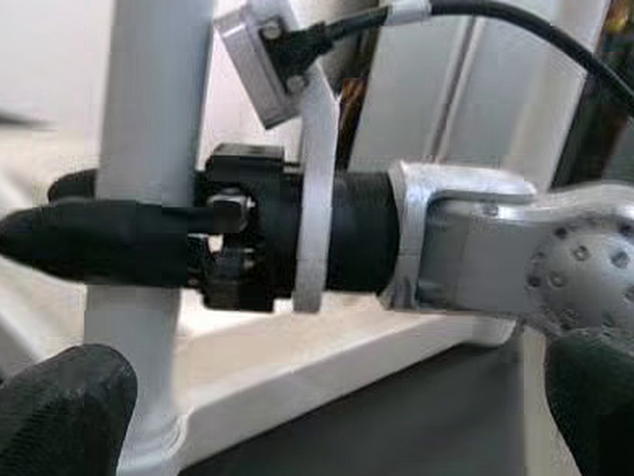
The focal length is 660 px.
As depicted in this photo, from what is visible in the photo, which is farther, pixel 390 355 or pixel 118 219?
pixel 390 355

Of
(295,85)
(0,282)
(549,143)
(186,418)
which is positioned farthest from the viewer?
(549,143)

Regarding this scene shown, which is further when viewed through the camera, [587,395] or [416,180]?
[416,180]

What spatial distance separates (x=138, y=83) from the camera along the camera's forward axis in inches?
8.96

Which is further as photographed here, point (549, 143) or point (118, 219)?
point (549, 143)

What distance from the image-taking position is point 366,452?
14.18 inches

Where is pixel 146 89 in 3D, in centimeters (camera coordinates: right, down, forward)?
(-5.9, -5.0, 22.8)

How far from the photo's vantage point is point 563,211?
228 mm

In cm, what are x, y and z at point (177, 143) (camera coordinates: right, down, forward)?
(-5.0, -3.3, 23.6)

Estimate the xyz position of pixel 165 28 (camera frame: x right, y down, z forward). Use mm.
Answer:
(-51, -69, 223)

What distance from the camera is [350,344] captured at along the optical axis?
1.345 ft

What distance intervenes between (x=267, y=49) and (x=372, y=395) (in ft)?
0.858

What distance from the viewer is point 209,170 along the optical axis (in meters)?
0.248

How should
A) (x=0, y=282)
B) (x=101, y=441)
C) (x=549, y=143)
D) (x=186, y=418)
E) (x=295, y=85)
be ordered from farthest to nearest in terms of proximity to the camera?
(x=549, y=143) > (x=0, y=282) > (x=186, y=418) > (x=295, y=85) > (x=101, y=441)

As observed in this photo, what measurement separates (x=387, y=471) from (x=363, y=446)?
0.076 ft

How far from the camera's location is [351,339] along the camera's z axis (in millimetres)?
415

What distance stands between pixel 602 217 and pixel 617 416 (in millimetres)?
152

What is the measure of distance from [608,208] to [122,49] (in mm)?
171

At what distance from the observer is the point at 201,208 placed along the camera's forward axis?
24.2 centimetres

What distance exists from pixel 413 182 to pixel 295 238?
1.87 inches

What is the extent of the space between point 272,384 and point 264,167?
0.151 metres

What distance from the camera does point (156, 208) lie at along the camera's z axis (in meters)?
0.237

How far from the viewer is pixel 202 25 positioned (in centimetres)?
22.9
